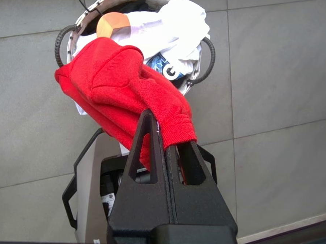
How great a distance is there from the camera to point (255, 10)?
113.3 centimetres

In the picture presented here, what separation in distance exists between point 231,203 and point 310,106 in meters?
0.68

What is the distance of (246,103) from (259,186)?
51.4 cm

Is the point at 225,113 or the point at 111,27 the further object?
the point at 225,113

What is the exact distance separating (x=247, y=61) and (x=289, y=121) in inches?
16.90

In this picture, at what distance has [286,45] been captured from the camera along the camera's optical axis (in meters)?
1.22

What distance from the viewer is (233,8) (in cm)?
110.1

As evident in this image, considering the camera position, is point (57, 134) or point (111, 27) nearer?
point (111, 27)

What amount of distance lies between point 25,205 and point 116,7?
3.180ft

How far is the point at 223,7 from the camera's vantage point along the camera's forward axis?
3.564ft

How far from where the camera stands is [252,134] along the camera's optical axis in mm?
1306

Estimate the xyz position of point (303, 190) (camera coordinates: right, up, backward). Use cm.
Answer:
(84.4, -41.4, -152.3)

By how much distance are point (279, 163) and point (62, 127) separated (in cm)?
119.1

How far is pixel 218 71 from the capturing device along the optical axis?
3.788ft

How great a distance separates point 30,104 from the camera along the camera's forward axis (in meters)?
0.96

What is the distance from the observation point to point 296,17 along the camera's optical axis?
1.20 m

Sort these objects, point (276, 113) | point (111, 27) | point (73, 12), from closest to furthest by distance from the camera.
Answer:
point (111, 27), point (73, 12), point (276, 113)

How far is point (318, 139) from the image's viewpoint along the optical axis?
1443 millimetres

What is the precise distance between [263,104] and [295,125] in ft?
0.85

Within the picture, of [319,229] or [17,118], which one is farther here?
[319,229]

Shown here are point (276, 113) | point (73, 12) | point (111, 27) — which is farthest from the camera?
point (276, 113)

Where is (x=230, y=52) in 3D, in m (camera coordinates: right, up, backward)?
(0.311, 0.323, -1.151)

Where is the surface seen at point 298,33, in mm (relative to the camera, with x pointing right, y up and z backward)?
(650, 431, -1223)
